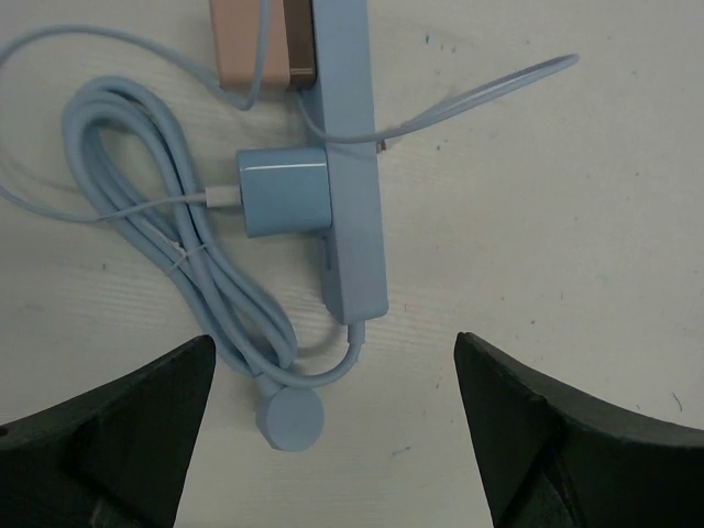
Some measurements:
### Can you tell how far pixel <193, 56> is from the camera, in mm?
It's 222 millimeters away.

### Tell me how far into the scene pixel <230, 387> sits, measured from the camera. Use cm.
It's roughly 26.0 centimeters from the lens.

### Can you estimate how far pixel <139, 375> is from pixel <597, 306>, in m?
About 0.327 meters, straight-line.

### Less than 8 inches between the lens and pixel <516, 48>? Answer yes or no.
no

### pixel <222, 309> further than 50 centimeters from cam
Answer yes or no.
no

